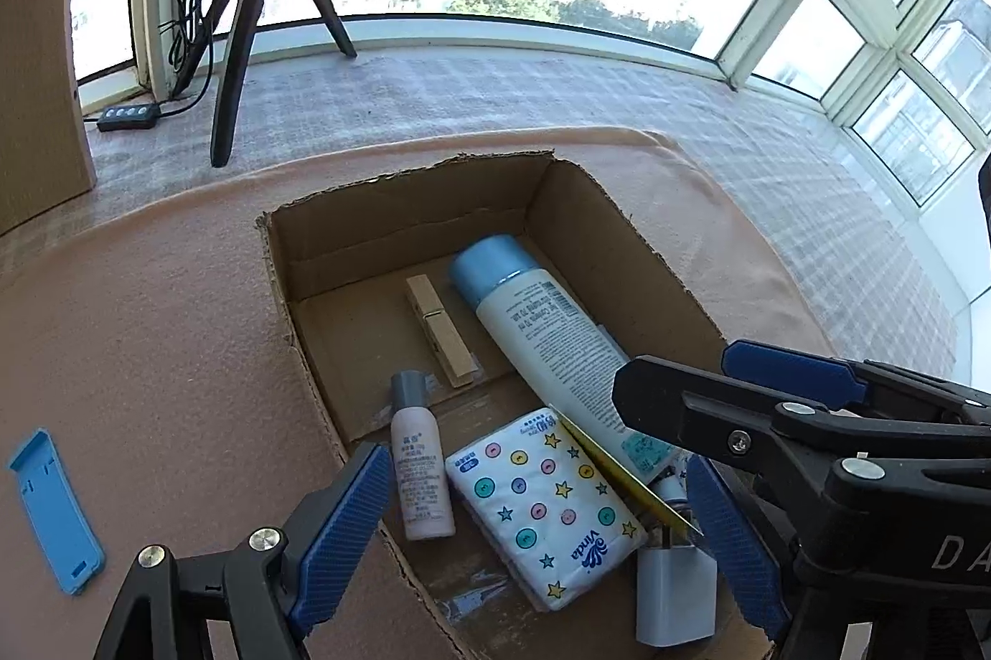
Operator: What's the physical length of the light blue cap located at x=495, y=260?
Robot: Probably 1.6 inches.
